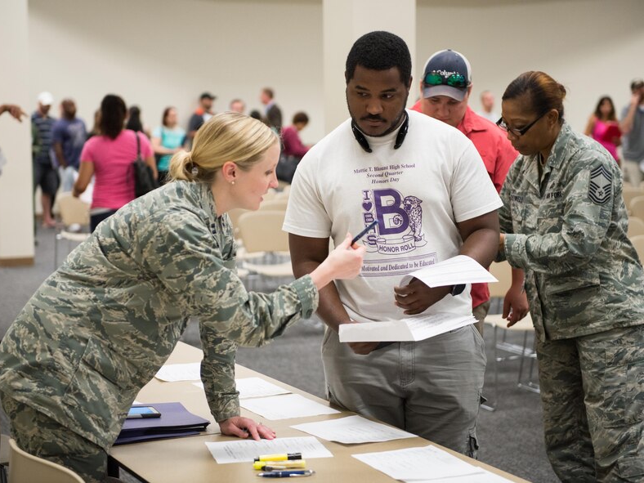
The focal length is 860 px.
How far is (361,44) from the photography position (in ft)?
7.45

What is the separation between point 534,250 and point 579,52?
13359 millimetres

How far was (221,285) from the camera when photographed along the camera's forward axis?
6.22 ft

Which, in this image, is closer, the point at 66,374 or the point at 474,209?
the point at 66,374

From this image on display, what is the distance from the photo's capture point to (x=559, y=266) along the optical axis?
2.70 meters

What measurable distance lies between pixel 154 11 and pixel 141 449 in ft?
45.3

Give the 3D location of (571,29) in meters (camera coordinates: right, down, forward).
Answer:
(4.38, -3.71, 15.08)

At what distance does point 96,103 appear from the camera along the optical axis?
14479 mm

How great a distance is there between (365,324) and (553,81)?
3.55 feet

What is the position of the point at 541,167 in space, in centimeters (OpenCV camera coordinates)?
(72, -24, 282)

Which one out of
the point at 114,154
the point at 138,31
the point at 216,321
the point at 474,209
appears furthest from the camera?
the point at 138,31

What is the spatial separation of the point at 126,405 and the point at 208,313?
0.32m

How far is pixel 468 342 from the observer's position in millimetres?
2376

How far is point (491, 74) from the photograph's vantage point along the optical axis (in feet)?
52.2

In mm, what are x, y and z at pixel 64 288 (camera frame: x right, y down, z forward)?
(-582, 107, 1947)

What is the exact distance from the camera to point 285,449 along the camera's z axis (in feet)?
6.89

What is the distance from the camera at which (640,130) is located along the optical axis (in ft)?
37.8

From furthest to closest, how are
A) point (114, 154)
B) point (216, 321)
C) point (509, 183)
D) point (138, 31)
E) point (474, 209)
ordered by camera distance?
point (138, 31)
point (114, 154)
point (509, 183)
point (474, 209)
point (216, 321)

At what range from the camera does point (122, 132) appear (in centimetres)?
618

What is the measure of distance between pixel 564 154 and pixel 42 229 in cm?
1120

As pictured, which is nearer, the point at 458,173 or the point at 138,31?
the point at 458,173

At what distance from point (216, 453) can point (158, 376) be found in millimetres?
763

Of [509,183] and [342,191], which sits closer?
[342,191]
